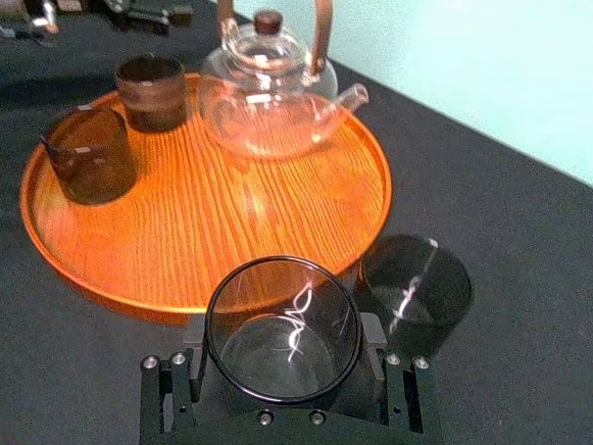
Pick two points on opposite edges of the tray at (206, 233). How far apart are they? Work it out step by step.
Real size ≈ 31.9 cm
Edge pixels: (31, 240), (377, 141)
Size in pixels = √((377 − 31)² + (240 − 141)²) = 360 px
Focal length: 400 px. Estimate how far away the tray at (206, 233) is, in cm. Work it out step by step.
Distance from the camera = focal length × real size ÷ size in pixels = 400 × 31.9 ÷ 360 = 35.4 cm
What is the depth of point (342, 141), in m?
0.427
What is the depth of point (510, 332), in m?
0.275
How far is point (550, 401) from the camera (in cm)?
24.2
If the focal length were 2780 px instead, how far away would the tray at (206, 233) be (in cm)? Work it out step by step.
Distance from the camera = focal length × real size ÷ size in pixels = 2780 × 31.9 ÷ 360 = 246.3 cm
